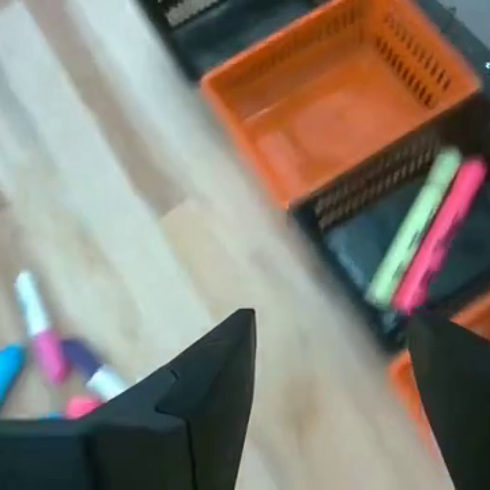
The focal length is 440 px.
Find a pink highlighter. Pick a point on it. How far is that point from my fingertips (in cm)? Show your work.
Where the fingertips would meet: at (333, 322), depth ≈ 10.9 cm
Pink highlighter: at (429, 259), depth ≈ 29.5 cm
Ahead = object depth − fingertip depth = 29.5 − 10.9 = 18.6 cm
Right of the fingertips ≈ 8.3 cm
Down from the fingertips ≈ -1.0 cm
Total distance = √(ahead² + right² + down²) = √(18.6² + 8.3² + (-1.0)²) = 20.4 cm
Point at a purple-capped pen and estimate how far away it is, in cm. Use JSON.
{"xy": [105, 383], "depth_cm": 30.4}
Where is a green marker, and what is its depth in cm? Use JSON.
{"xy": [444, 169], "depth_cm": 31.4}
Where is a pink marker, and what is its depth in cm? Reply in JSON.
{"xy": [41, 334], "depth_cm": 31.6}
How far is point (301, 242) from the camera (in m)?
0.327
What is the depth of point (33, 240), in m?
0.346
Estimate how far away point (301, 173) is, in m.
0.336
